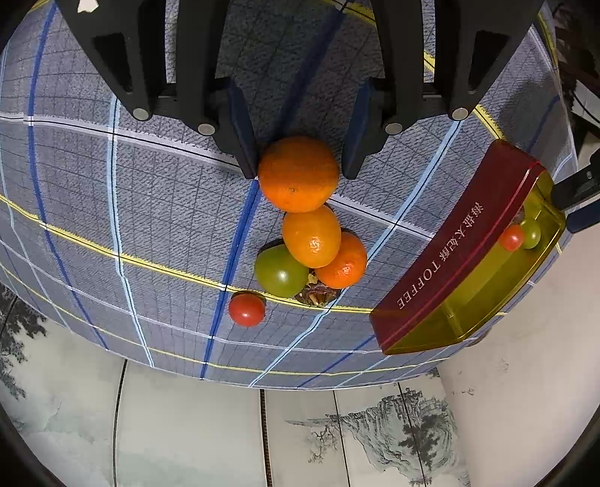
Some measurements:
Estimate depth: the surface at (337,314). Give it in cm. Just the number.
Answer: 23.5
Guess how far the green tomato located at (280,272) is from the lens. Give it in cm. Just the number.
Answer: 14.3
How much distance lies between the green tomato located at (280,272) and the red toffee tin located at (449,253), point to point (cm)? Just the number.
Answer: 13.3
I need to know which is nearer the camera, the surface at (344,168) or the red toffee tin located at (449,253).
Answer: surface at (344,168)
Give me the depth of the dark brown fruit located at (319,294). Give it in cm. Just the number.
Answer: 17.2
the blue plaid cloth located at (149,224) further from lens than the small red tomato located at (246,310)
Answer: No
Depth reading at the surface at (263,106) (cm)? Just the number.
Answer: 10.5
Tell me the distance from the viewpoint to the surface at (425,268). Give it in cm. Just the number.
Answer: 18.0
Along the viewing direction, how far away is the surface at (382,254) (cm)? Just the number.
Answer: 18.4
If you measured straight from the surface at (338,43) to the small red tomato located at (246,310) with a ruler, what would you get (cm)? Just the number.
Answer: 19.5
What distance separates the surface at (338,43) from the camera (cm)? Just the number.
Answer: 8.7
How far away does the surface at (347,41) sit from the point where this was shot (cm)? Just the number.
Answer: 8.6
